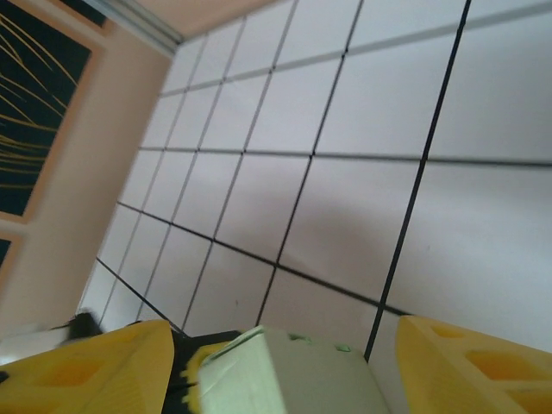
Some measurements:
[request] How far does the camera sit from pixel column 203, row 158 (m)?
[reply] I'd estimate 0.427 m.
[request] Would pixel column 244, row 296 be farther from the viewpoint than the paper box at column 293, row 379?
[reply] Yes.
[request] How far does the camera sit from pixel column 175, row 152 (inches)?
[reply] Roughly 19.2 in.
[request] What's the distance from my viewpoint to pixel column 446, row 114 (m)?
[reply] Somewhere near 0.225 m.
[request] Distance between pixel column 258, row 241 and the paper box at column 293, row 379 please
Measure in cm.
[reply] 17.7 cm
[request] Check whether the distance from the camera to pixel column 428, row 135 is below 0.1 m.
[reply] No.
